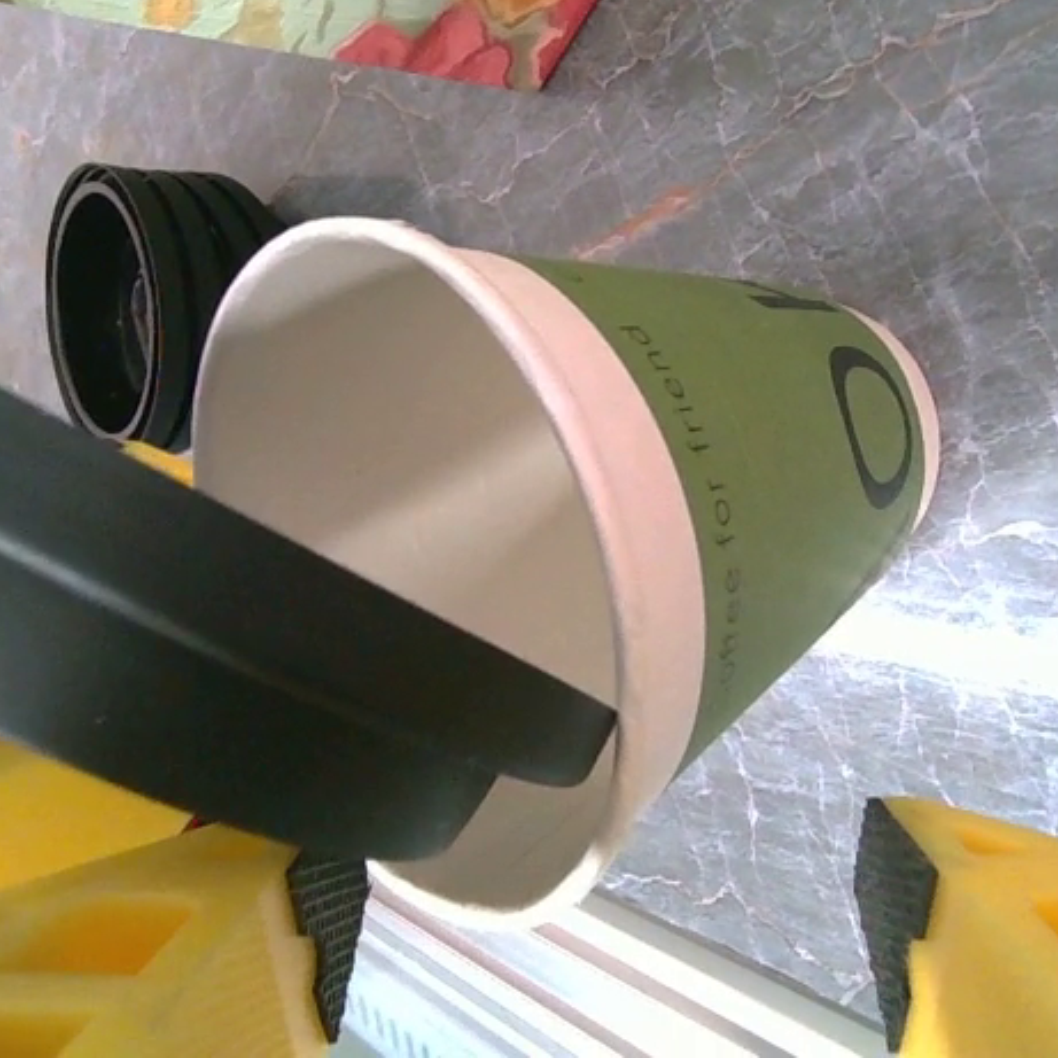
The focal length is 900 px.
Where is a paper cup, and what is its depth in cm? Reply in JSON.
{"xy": [639, 478], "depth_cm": 8.8}
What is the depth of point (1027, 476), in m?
0.162
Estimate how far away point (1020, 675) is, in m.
0.171
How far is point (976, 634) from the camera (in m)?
0.175
